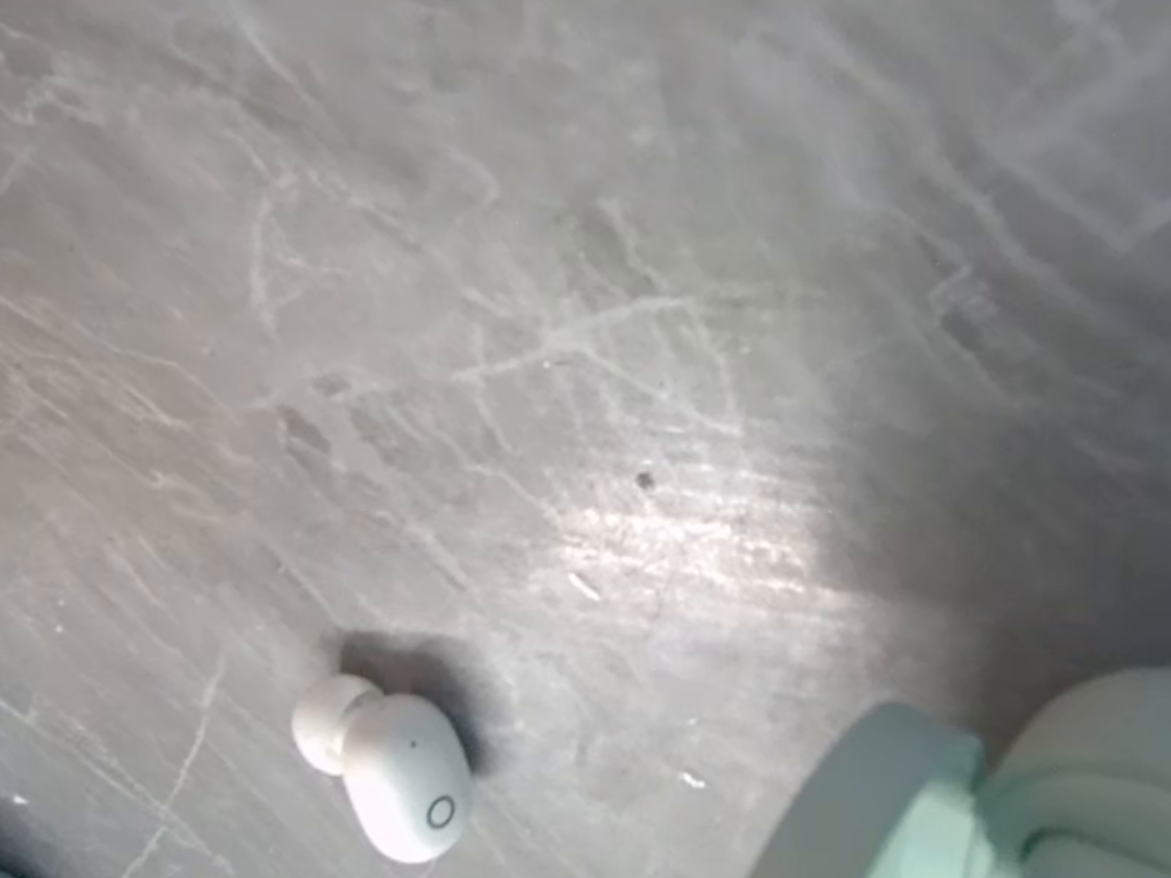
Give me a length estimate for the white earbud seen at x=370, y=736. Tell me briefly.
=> 1.1 inches.
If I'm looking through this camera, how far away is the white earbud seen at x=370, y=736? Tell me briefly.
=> The depth is 5.3 inches.
